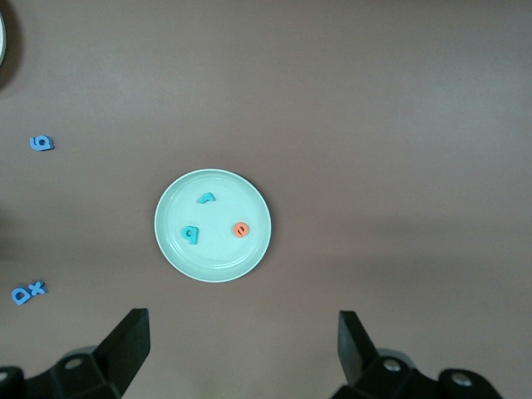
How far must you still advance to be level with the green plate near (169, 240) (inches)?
16 inches in the pointing direction.

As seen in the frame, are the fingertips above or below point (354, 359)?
The fingertips appear above point (354, 359) in the frame.

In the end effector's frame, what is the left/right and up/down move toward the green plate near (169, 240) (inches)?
Move 6 inches left and 2 inches down.

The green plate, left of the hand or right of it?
Should be left.

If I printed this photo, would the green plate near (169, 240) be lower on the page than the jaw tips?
No.

